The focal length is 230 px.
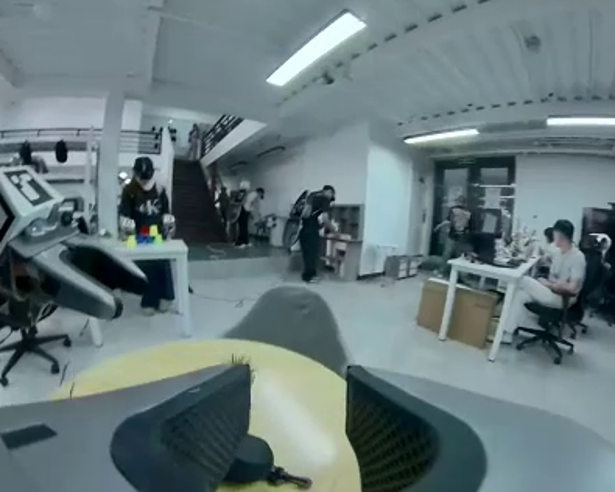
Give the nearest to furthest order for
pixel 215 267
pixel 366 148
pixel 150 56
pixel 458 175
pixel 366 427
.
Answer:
pixel 366 427 < pixel 150 56 < pixel 215 267 < pixel 366 148 < pixel 458 175

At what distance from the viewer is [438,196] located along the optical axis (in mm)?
4852

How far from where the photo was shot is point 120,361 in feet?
1.315

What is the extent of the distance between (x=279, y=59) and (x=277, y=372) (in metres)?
3.337

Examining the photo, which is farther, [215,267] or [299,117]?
[299,117]

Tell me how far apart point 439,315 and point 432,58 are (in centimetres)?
294.4

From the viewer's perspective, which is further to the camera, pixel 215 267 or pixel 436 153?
pixel 436 153

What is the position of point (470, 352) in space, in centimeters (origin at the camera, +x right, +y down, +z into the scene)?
(145.8, 93.5, 174.6)

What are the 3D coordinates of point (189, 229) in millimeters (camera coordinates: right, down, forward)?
(-2577, -365, 4758)

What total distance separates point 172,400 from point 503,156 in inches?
229.98

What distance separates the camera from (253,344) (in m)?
0.549

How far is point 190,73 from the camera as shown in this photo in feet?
8.660

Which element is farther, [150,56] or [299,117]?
[299,117]

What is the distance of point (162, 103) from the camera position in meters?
2.930

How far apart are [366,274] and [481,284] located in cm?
225.8

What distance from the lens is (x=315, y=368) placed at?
1.575 feet

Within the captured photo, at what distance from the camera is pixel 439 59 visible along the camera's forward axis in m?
2.199

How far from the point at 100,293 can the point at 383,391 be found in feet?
0.774

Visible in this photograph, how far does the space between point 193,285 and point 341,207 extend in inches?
110.88

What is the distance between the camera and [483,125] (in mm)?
3280

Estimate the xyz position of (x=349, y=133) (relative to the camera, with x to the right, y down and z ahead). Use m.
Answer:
(0.776, -2.061, 4.033)

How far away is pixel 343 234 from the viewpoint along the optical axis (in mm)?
4029

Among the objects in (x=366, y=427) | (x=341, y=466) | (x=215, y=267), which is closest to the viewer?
(x=366, y=427)
